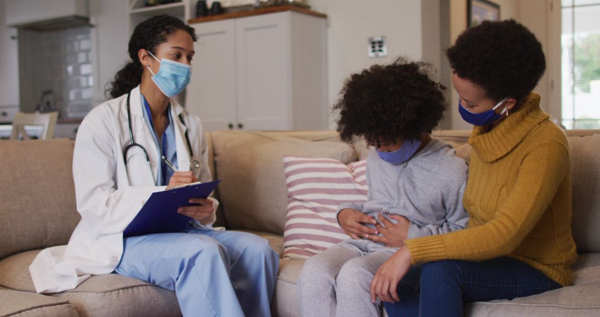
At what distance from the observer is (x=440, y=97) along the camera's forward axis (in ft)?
5.39

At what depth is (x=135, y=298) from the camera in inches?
63.6

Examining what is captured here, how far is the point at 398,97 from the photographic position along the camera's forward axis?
157 cm

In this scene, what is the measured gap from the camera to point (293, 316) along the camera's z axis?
1771 mm

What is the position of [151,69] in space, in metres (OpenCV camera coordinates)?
(-0.52, -0.31, 2.01)

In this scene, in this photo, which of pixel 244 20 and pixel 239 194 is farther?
pixel 244 20

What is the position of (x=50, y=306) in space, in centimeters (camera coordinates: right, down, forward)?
(-64, 38, 146)

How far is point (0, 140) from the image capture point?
80.6 inches

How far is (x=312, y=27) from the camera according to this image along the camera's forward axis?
4328 millimetres

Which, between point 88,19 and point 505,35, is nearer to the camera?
point 505,35

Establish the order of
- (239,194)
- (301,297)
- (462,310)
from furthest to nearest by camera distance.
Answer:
(239,194)
(301,297)
(462,310)

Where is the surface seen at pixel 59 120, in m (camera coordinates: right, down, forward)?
(-2.41, -0.38, 5.73)

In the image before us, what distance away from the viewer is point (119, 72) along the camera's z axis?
211 centimetres

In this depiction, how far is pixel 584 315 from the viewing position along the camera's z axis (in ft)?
4.25

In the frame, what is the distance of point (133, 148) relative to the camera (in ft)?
6.06

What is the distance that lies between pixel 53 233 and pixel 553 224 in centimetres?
165

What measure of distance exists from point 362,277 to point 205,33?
344 cm

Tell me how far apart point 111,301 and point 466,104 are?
109 centimetres

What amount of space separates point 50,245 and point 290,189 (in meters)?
0.89

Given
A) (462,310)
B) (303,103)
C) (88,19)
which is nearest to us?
(462,310)

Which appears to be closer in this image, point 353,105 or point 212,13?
point 353,105

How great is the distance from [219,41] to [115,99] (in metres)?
2.60

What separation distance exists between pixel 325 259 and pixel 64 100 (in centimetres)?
570
